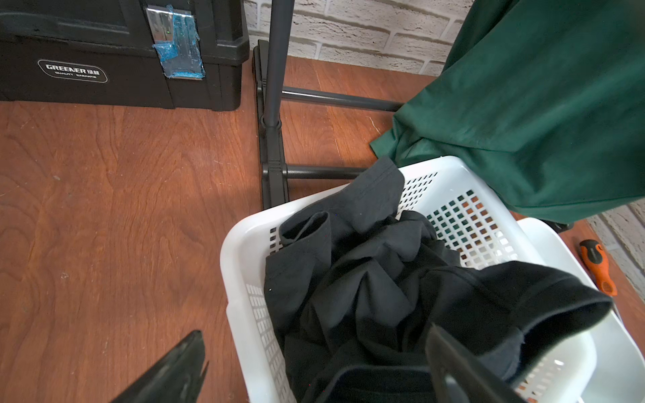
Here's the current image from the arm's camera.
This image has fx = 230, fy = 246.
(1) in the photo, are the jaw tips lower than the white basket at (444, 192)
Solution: yes
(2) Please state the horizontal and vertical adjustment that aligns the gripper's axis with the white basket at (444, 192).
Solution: right by 19.2 centimeters, down by 4.6 centimeters
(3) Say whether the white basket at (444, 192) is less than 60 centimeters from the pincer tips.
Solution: yes
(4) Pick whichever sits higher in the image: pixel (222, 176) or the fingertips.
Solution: pixel (222, 176)
